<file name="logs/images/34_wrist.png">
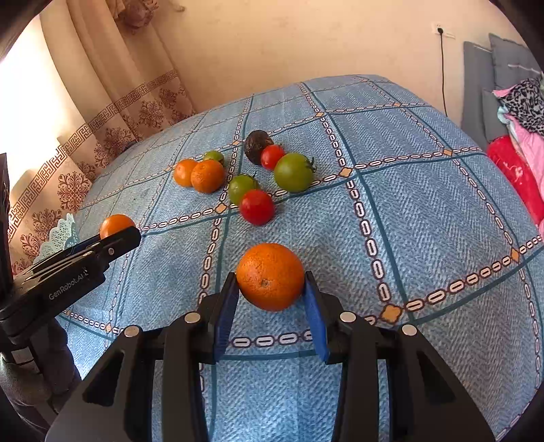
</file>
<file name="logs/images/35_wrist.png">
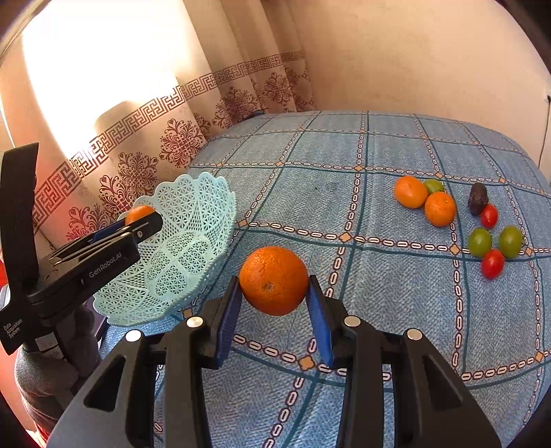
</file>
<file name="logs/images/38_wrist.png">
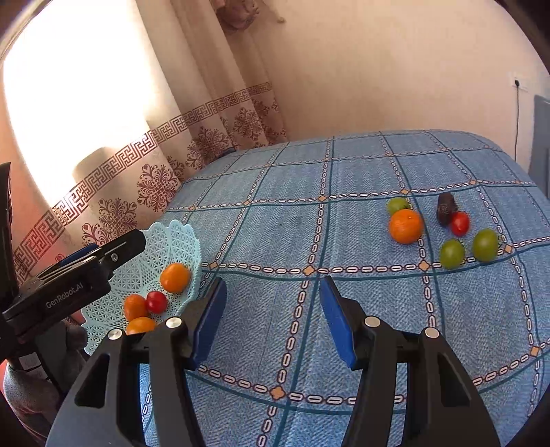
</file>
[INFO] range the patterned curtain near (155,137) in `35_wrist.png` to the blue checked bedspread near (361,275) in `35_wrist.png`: 52 cm
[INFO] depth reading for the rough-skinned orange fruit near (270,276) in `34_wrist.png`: 10 cm
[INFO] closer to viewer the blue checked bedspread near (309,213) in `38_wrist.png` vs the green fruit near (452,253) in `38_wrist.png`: The green fruit
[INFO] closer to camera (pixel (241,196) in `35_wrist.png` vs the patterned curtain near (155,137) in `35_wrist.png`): Pixel (241,196) in `35_wrist.png`
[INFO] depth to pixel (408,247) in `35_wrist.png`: 18 cm
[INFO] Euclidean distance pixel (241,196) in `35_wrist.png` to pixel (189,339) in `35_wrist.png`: 26 cm
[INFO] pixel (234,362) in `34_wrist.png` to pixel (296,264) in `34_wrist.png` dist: 8 cm
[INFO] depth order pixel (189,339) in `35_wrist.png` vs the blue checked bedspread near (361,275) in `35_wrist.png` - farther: The blue checked bedspread near (361,275) in `35_wrist.png`
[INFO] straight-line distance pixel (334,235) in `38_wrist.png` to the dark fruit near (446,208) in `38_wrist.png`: 14 cm
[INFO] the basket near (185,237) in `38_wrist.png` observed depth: 27 cm
